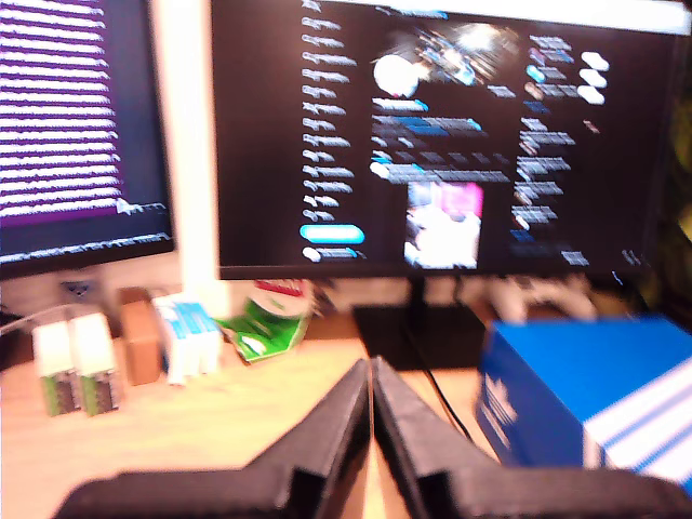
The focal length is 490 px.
With the blue shoebox at [589, 395] as zero, what's the depth of the wooden desk at [217, 415]?
(1) 9 inches (2) 5 inches (3) 17 inches (4) 2 inches
=> (2) 5 inches
what is distance of the green wrapper at [261, 330] to the camera
(1) 26 inches (2) 53 inches (3) 12 inches
=> (1) 26 inches
Point [200, 336] is how far from the camera?
(1) 22 inches (2) 5 inches (3) 13 inches (4) 8 inches
=> (1) 22 inches
whether point [606, 298] is farther from the viewer than point [304, 138]
(1) Yes (2) No
=> (1) Yes
